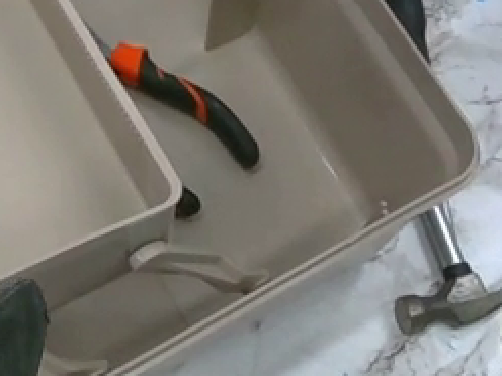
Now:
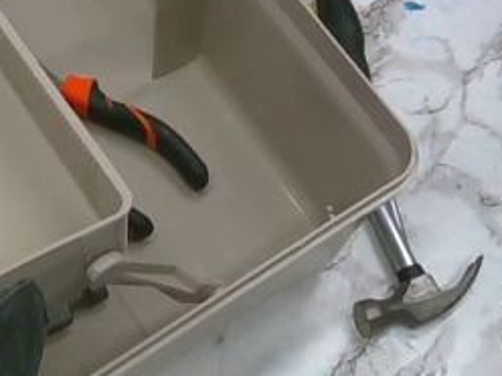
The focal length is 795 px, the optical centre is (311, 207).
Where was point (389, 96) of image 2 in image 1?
[448, 83]
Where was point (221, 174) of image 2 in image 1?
[272, 154]
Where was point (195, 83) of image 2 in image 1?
[249, 58]
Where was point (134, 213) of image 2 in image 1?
[182, 195]
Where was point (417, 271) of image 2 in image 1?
[464, 270]
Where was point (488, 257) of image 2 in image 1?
out of view
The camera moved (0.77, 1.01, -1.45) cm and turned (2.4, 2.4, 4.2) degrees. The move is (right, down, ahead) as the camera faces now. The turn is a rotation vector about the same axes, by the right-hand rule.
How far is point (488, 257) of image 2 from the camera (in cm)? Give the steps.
Same point in image 1: out of view, so can't triangulate
Depth by eye ≈ 46.5 cm
